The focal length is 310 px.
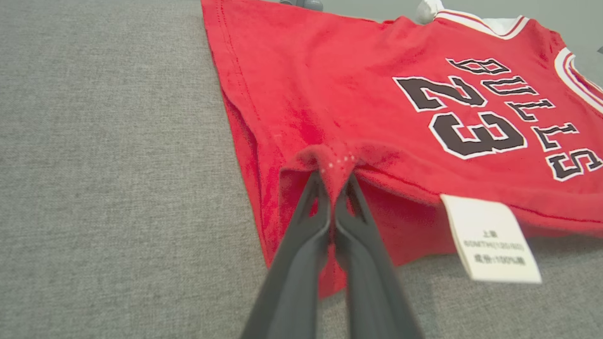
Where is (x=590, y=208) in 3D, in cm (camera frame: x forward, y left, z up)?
(17.4, -17.5, -2.4)

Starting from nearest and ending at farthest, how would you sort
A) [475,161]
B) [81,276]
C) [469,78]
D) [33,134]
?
1. [81,276]
2. [33,134]
3. [475,161]
4. [469,78]

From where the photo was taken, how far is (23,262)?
0.127m

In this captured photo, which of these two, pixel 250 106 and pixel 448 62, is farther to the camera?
pixel 448 62

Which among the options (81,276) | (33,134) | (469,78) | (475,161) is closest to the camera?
(81,276)

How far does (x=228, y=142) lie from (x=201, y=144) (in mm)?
14

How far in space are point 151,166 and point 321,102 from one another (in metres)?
0.106

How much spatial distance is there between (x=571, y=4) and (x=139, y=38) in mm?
1046

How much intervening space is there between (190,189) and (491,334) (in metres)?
0.161

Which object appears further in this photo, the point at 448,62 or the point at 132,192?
the point at 448,62

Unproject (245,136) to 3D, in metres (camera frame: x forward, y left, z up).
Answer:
(0.178, 0.032, 0.019)

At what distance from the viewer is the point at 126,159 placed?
161 millimetres

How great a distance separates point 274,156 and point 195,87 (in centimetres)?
8.2

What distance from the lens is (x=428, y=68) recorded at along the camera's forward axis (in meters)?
0.270

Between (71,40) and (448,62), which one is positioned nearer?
(71,40)

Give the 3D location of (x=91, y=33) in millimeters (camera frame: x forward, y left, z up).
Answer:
(218, 146, 94)

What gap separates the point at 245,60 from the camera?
220 mm

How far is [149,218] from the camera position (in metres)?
0.145

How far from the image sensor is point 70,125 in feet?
0.549

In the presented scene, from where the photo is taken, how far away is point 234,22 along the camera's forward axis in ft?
0.835

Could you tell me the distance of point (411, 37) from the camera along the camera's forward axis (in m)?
0.296

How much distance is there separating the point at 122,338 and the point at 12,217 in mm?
73

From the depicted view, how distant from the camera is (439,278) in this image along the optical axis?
0.151 metres
